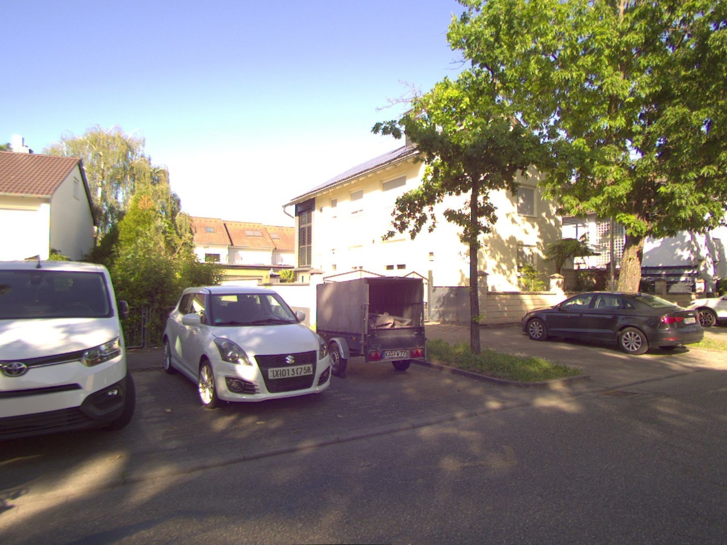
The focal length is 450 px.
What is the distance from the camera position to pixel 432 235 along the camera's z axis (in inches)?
710

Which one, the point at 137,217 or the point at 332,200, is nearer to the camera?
the point at 332,200

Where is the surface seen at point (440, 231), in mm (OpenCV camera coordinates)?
(3122, -1589, 18263)

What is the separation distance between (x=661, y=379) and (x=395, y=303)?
4.59 m

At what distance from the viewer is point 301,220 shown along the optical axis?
27.2 metres

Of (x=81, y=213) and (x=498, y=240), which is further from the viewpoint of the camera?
(x=81, y=213)

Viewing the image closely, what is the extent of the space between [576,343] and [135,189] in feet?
91.0

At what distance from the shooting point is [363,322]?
23.5 ft

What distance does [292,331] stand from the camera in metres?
6.04

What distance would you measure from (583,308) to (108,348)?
11.1 m

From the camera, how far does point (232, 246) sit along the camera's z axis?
176 ft

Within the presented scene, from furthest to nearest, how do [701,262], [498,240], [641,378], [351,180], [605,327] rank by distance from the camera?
[701,262], [351,180], [498,240], [605,327], [641,378]

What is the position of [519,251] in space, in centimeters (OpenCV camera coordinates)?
(725, -94, 2116)

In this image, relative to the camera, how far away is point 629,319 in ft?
35.6

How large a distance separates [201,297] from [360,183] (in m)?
15.2

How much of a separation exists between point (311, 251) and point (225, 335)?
793 inches

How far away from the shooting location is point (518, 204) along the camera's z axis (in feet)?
69.5

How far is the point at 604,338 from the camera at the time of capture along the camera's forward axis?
12.6m

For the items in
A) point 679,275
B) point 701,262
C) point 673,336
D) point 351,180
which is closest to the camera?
point 673,336

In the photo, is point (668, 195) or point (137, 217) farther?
point (137, 217)

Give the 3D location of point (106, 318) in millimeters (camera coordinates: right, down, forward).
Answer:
(-2805, 480, 4765)

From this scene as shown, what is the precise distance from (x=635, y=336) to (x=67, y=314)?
37.3 feet

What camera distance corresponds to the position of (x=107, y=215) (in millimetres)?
30524
